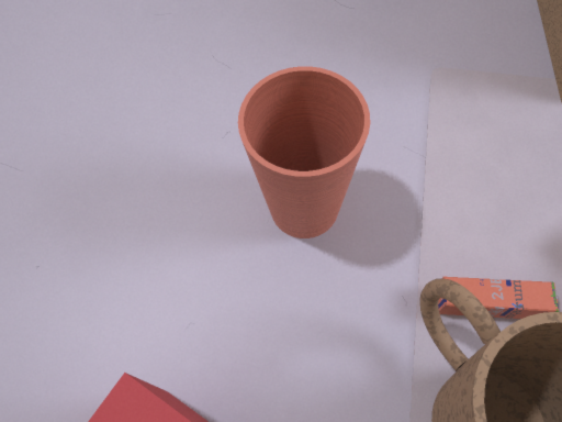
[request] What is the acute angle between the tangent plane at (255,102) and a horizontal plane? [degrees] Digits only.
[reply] 83
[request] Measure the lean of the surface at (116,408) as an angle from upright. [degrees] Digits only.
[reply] 90
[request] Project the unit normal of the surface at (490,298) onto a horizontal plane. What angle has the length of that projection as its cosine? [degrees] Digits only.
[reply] 90
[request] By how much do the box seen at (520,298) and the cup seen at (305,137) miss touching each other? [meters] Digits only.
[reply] 0.08
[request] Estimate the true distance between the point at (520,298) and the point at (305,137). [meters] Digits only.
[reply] 0.16
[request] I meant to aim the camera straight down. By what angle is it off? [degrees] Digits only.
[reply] 25
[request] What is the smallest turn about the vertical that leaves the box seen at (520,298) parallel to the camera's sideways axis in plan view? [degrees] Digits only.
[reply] 4
